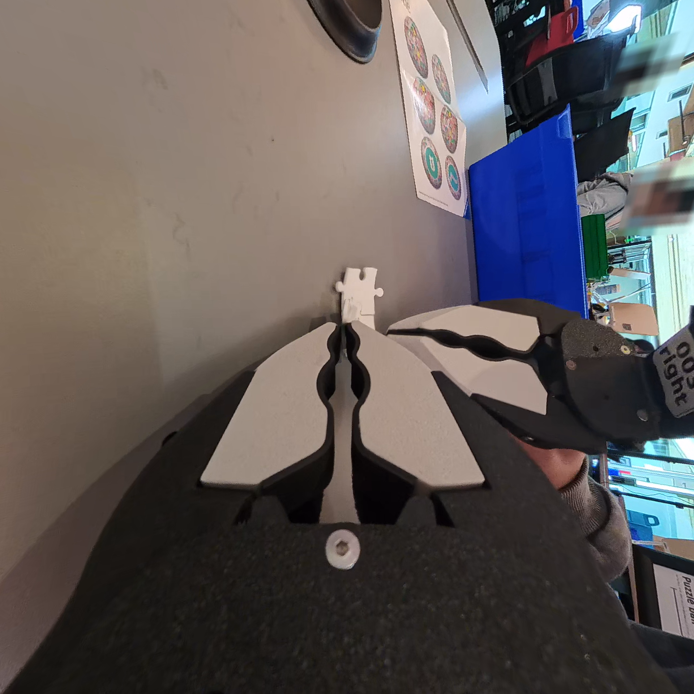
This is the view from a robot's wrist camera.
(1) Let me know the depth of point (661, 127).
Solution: 4.337 m.
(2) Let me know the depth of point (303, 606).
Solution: 0.043 m.
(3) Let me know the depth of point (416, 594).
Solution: 0.044 m.
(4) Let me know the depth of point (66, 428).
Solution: 0.077 m.
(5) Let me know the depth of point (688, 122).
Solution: 4.283 m.
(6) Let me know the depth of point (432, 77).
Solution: 0.294 m.
